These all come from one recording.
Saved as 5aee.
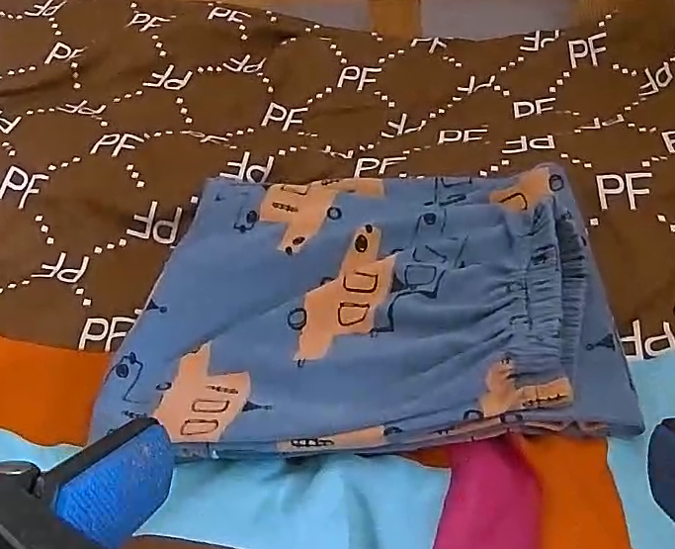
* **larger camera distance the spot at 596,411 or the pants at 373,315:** pants at 373,315
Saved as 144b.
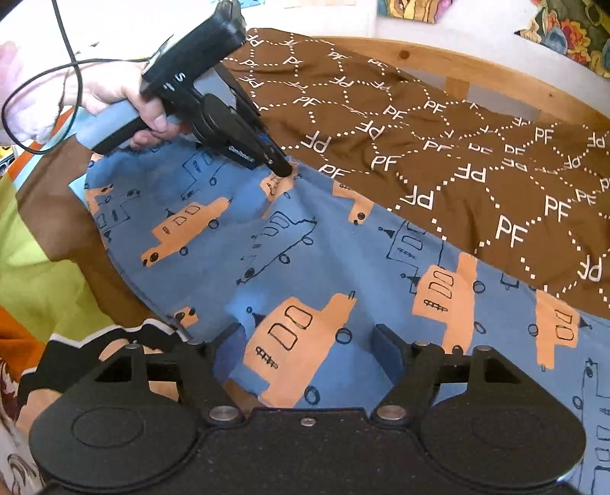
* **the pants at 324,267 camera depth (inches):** 7.8
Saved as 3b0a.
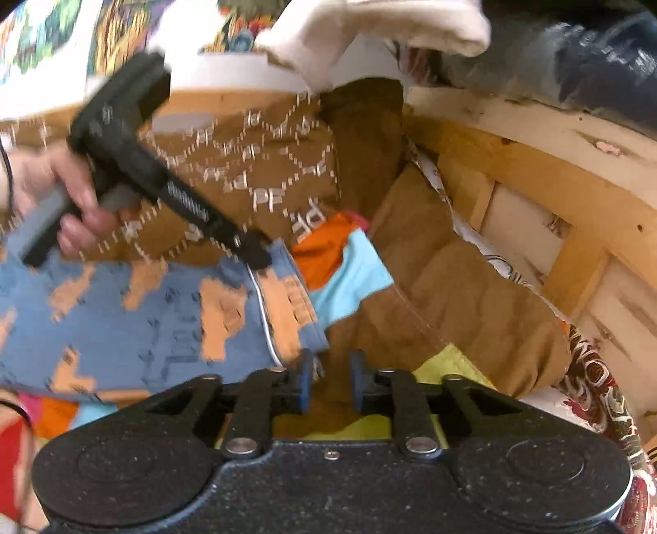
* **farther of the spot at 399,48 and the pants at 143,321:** spot at 399,48
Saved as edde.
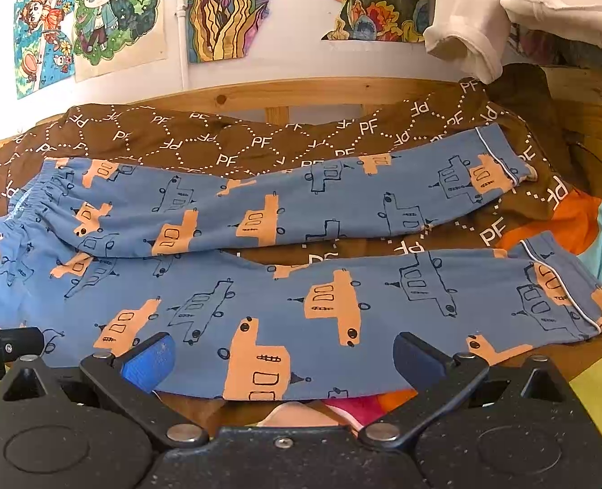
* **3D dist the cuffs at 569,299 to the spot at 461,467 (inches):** 10.1
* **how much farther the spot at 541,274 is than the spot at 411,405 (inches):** 6.8
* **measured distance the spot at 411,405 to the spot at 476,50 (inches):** 17.5
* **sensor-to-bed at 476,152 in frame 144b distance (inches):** 11.3
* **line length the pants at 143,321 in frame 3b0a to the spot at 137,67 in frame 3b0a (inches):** 7.8
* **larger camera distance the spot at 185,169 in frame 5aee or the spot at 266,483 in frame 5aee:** spot at 185,169 in frame 5aee
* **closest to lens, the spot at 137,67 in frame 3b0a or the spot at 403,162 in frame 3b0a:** spot at 137,67 in frame 3b0a
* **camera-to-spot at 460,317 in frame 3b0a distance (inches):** 6.0
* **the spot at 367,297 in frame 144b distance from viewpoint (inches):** 7.0
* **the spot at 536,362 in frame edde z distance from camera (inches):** 2.9
